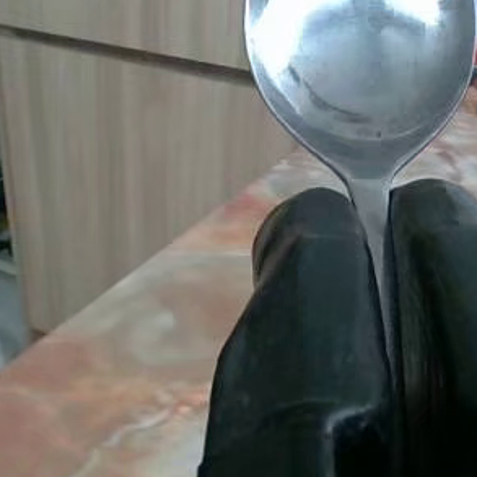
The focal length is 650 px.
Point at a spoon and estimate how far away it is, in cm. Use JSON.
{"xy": [365, 5], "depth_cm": 11.3}
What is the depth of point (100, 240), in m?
1.14
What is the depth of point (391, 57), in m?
0.11
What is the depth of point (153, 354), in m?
0.34
